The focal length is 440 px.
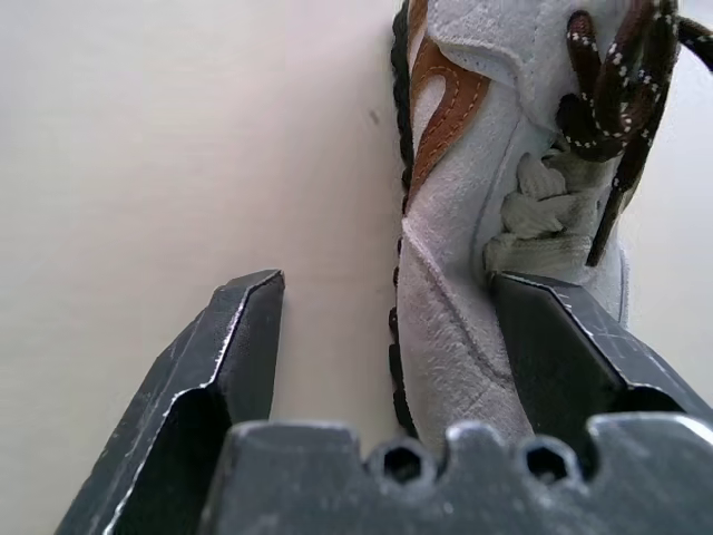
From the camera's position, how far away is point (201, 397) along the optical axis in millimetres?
62

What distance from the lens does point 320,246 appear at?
0.387 ft

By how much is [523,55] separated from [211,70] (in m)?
0.081

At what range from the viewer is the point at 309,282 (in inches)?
4.48

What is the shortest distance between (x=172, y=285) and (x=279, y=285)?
0.080 ft

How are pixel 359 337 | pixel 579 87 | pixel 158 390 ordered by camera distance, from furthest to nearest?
pixel 359 337, pixel 579 87, pixel 158 390

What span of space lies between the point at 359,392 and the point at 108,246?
0.225 feet

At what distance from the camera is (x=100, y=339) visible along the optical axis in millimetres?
93

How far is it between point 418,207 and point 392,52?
0.071 meters

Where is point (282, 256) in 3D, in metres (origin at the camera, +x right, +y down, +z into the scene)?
(-0.018, -0.003, 0.113)

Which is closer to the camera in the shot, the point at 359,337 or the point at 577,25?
the point at 577,25

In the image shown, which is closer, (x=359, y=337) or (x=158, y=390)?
(x=158, y=390)

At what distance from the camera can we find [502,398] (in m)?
0.089

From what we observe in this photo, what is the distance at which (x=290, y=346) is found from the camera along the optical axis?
107 millimetres

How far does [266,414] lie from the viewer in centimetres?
8.3

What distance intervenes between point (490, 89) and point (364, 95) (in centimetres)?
5.4

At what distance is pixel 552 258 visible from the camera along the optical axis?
10.0cm

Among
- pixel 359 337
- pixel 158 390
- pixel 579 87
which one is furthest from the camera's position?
pixel 359 337

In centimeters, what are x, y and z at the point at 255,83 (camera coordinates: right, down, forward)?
(-2.7, -5.2, 12.4)

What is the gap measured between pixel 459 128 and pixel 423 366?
0.052 metres

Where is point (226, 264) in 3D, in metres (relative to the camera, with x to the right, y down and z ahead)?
(-0.030, -0.001, 0.107)

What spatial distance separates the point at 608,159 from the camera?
0.293 feet
